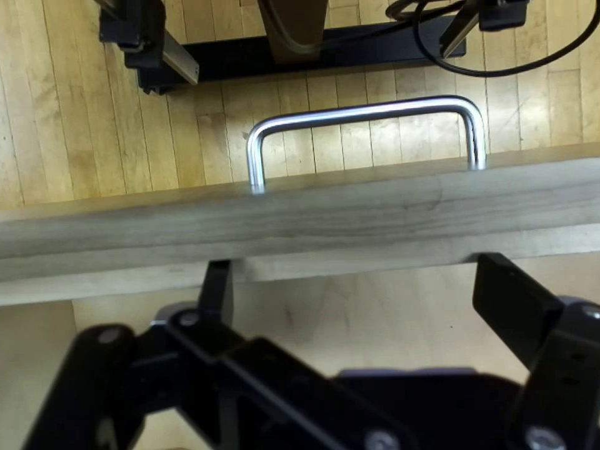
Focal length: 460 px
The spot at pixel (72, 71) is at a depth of 91 centimetres.
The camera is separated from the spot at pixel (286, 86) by 92 centimetres.
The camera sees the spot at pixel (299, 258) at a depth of 15 centimetres.
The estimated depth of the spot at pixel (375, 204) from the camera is 15 centimetres.
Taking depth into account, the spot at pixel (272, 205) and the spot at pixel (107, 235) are 6 centimetres apart.
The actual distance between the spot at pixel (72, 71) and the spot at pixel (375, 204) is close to 96 centimetres.
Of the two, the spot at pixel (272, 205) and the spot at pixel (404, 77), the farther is the spot at pixel (404, 77).
